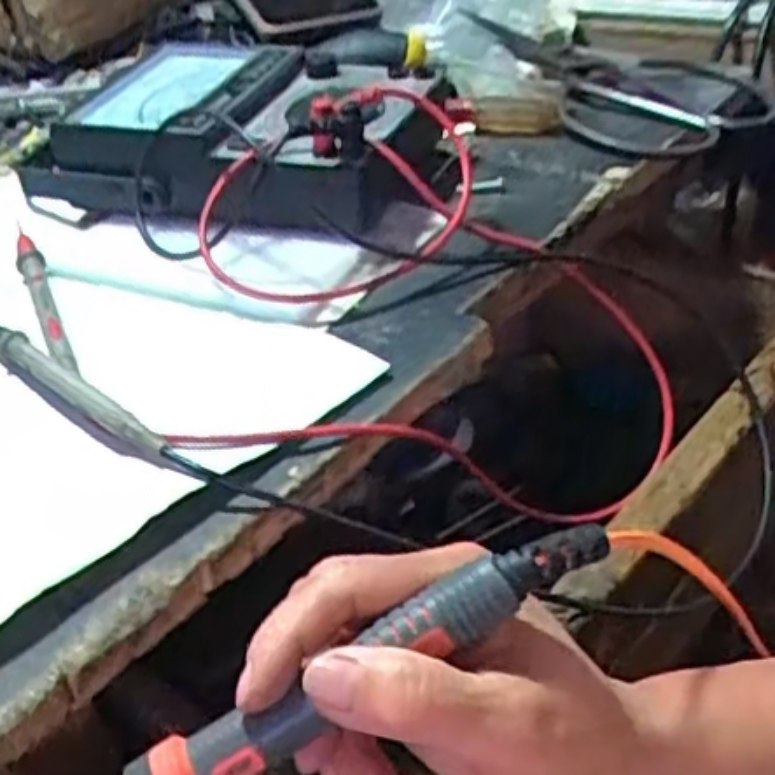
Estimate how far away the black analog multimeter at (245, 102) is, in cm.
47.5
